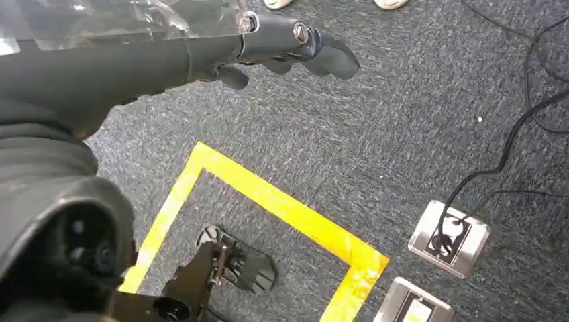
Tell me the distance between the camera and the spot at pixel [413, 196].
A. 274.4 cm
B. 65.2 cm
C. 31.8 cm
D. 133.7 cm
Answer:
B
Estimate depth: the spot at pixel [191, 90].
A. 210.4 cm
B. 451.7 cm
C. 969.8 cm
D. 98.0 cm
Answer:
D
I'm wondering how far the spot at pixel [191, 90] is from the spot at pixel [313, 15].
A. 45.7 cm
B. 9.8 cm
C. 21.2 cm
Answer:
A
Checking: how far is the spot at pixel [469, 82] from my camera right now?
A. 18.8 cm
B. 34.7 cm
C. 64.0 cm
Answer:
C
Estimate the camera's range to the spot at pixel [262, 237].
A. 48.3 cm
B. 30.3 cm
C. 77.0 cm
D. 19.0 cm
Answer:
C
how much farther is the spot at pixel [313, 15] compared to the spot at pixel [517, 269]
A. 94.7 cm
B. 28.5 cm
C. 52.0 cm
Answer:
B
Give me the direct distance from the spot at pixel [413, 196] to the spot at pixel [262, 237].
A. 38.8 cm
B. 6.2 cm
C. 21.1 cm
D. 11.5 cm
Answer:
A
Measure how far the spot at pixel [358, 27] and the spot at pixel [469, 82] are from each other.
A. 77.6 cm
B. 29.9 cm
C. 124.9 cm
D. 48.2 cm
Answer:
B
